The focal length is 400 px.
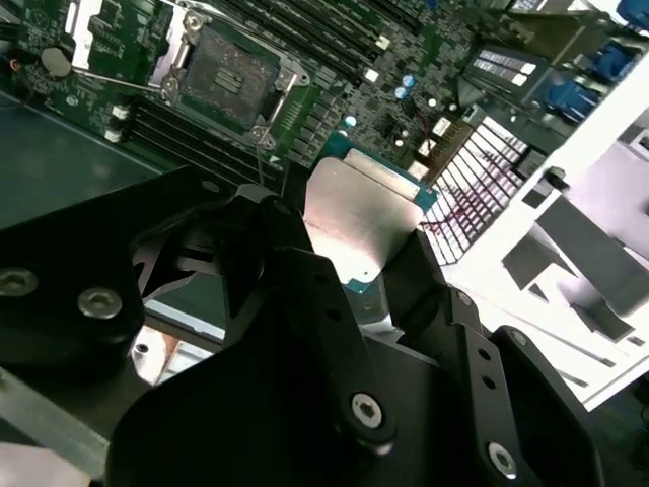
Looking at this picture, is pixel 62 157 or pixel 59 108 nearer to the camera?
pixel 62 157

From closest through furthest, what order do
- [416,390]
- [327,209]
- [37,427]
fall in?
[37,427] → [416,390] → [327,209]

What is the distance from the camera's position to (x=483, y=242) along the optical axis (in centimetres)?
18.6

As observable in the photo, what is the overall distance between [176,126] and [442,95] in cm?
20.3

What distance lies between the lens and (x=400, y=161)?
32.0cm

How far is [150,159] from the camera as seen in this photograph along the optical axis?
324mm

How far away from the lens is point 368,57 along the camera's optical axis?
0.279 meters

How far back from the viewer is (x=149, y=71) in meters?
0.292

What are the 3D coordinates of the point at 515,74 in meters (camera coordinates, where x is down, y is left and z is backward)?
(-0.088, -0.103, -0.212)

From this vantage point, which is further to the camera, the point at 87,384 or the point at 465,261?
the point at 465,261

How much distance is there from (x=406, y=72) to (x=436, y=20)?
0.038 meters

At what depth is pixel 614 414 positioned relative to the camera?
5.737 feet

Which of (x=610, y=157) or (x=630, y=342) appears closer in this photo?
(x=610, y=157)

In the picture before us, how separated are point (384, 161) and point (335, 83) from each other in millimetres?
176

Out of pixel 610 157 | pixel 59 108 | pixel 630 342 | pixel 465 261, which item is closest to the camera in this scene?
pixel 465 261

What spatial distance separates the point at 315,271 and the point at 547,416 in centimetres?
6.4

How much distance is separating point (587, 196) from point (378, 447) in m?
0.372

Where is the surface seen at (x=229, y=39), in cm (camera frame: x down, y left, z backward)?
(-14.0, 6.5, -27.8)

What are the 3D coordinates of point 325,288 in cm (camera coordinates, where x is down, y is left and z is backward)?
(1.0, 0.0, -8.7)

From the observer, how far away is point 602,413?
68.68 inches

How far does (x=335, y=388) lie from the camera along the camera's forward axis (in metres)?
0.065

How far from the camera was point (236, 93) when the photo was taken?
29.7 cm

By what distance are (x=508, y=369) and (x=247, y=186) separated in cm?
9.2
